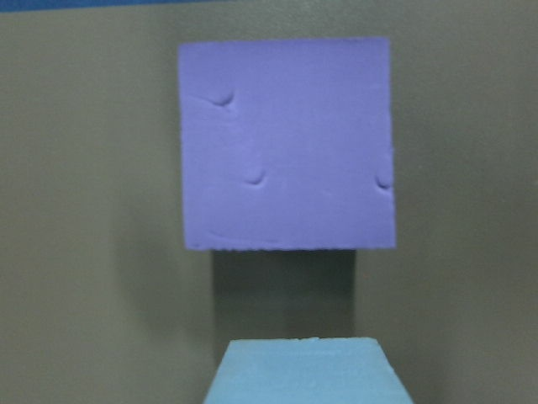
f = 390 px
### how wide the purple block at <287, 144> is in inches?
2.4

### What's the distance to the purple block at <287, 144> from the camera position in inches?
4.4

